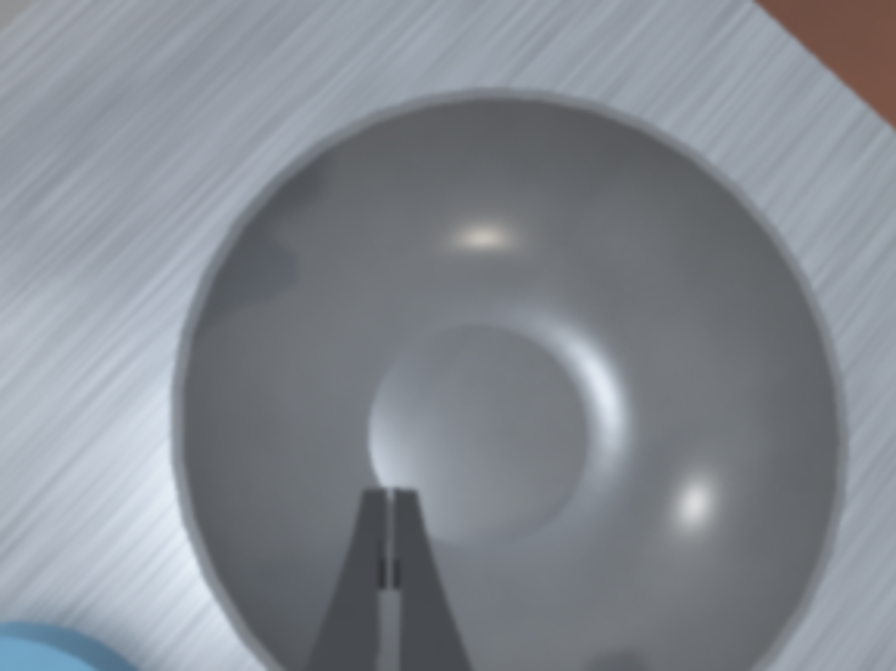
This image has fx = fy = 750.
pointing line of jaws within 1.7in of the point at 488,10
no
Depth estimate for the bowl @ 526,410, please. A rough figure will do.
approximately 9in
Along the approach axis only, how far from the fingertips to the point at 429,475? A rough figure will do.
approximately 3in
What's the horizontal offset of the point at 95,126 from the tool tip in this view? A rough figure will do.
4in to the left
